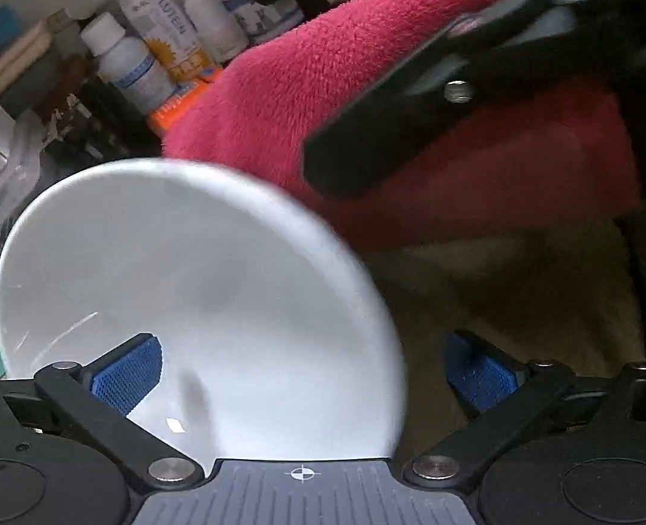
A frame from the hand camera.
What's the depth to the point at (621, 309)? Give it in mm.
Depth: 134 millimeters.
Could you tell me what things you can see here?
I can see a white bowl, a pinkish-red towel, some bottles and containers, and black gripper parts with blue pads.
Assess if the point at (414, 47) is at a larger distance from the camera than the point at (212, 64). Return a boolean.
false
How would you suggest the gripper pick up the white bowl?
Pinch it gently by the rim
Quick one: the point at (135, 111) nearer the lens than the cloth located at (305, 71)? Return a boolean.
false
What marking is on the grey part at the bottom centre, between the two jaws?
A white circle with a crosshair
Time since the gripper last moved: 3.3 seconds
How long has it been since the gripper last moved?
3.3 seconds
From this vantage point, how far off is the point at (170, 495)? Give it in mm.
Estimated at 54 millimeters.
